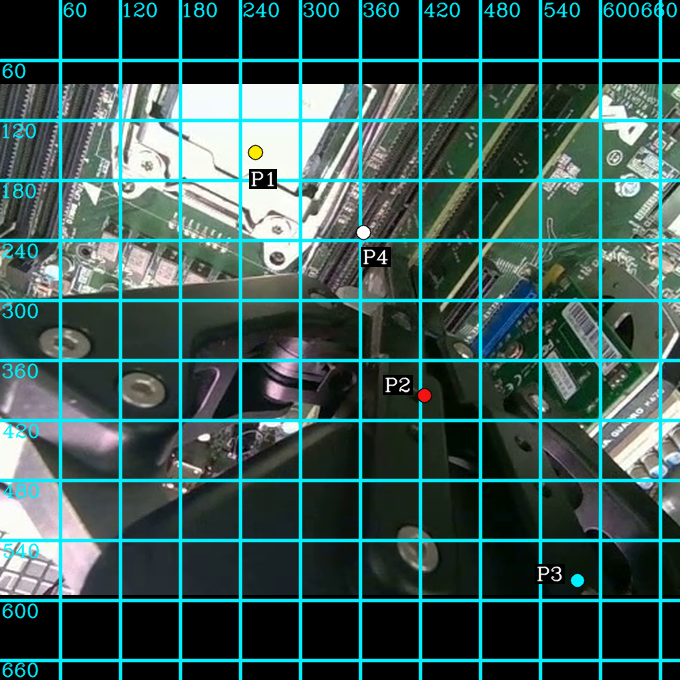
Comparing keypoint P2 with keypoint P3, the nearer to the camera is keypoint P3.
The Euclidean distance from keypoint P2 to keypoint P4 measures 4 inches.
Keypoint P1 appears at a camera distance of 7 inches.
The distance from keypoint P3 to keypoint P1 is 6 inches.
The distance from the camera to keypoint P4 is 7 inches.
